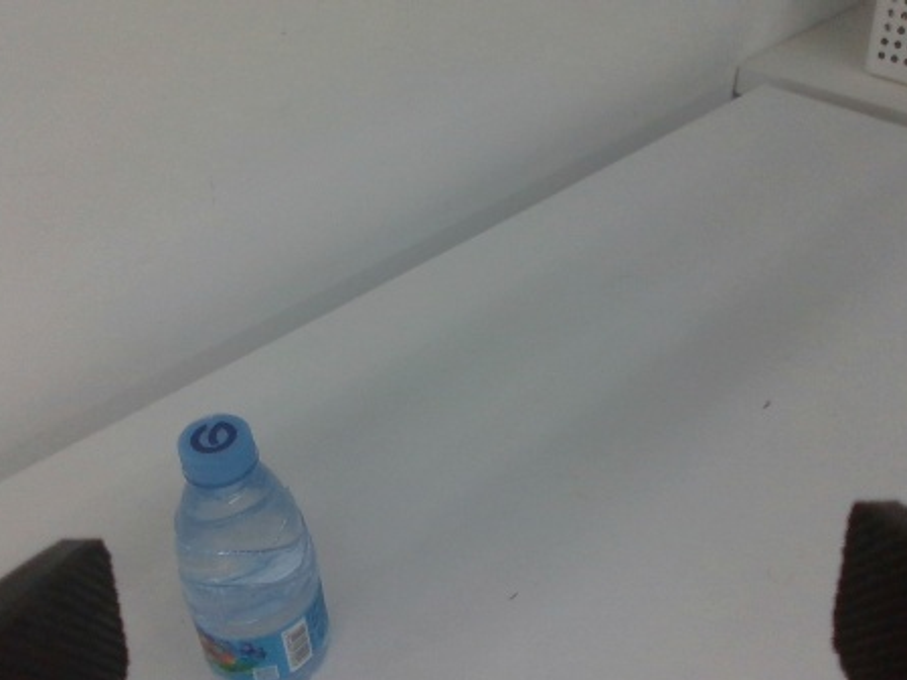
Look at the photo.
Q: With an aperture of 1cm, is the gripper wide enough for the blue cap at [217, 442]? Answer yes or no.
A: no
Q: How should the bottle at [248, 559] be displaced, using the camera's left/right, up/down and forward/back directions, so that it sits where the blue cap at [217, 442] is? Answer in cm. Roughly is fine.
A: left: 1, up: 5 and back: 2
